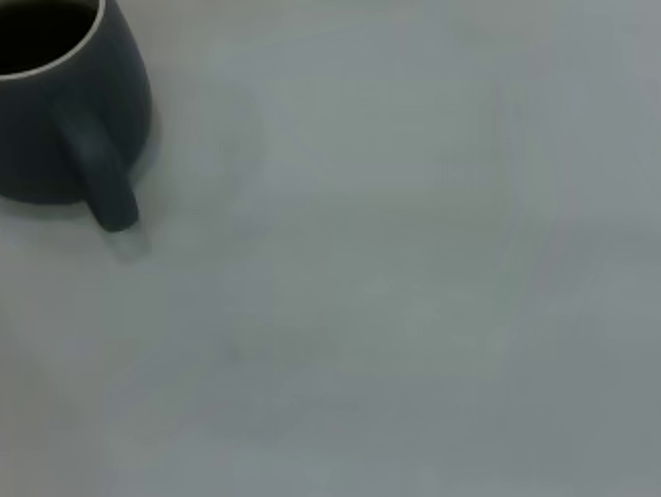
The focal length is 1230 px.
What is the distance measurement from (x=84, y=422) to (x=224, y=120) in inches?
6.58

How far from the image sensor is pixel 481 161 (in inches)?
22.99

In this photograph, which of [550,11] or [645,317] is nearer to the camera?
[645,317]

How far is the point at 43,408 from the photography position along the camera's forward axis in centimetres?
51.8

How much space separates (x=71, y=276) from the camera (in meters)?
0.553

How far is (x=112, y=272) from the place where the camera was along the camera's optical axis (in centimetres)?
55.4

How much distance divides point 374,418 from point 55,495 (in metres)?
0.133

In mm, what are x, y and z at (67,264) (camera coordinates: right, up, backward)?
(-118, -7, -557)

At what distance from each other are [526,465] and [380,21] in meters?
0.248

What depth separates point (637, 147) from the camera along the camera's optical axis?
587 millimetres

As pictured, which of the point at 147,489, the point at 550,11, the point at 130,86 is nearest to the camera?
the point at 147,489

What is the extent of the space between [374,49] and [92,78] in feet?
0.522

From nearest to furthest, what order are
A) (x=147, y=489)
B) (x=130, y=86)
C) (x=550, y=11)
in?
1. (x=147, y=489)
2. (x=130, y=86)
3. (x=550, y=11)

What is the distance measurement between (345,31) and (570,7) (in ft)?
0.378

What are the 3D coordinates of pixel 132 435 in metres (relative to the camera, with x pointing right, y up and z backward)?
(-0.082, -0.078, -0.511)

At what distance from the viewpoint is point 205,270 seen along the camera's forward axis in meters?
0.554

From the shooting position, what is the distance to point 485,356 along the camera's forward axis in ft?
1.734

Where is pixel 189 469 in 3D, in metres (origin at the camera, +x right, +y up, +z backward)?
(-0.058, -0.091, -0.502)

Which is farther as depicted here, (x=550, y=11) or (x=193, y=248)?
(x=550, y=11)

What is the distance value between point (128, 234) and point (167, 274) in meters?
0.029

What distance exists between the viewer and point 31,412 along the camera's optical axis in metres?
0.517

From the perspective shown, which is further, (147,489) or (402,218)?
(402,218)

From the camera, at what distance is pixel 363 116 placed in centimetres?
60.0
